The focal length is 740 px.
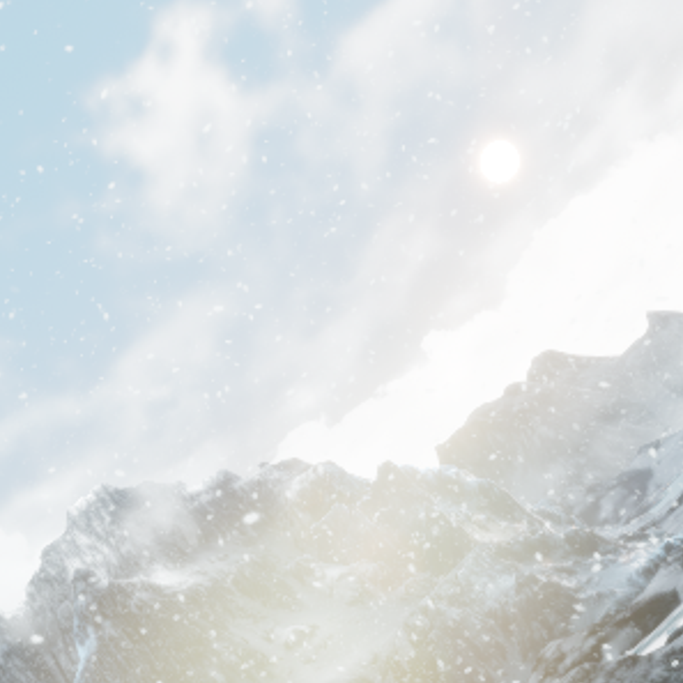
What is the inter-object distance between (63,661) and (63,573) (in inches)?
266

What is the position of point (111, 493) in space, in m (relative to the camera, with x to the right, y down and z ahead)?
(-16.85, 11.69, 54.86)

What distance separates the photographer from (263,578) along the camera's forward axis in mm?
43004

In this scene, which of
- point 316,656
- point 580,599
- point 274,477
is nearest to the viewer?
point 580,599

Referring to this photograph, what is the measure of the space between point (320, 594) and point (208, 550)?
12.0 meters

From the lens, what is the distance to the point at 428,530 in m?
42.1

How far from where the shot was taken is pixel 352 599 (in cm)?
3950

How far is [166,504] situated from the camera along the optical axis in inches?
2170

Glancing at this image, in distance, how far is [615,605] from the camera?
21338 millimetres

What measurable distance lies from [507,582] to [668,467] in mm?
50219

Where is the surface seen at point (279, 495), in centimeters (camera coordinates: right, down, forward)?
(-453, 1177, 5378)

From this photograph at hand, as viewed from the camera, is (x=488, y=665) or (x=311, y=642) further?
(x=311, y=642)

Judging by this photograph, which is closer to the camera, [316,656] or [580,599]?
[580,599]

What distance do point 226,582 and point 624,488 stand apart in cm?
4474

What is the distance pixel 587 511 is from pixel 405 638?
52.8 metres

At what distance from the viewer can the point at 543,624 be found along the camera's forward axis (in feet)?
76.5

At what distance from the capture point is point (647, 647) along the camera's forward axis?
54.4 feet

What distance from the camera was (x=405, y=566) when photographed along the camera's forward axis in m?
42.7

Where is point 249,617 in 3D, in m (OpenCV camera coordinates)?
(-5.20, 15.76, 39.93)

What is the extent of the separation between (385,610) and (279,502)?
17.6 metres

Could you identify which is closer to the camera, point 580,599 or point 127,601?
point 580,599

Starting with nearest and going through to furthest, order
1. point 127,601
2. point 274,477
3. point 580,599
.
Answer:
point 580,599
point 127,601
point 274,477

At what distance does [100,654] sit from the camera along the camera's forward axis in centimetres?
3607
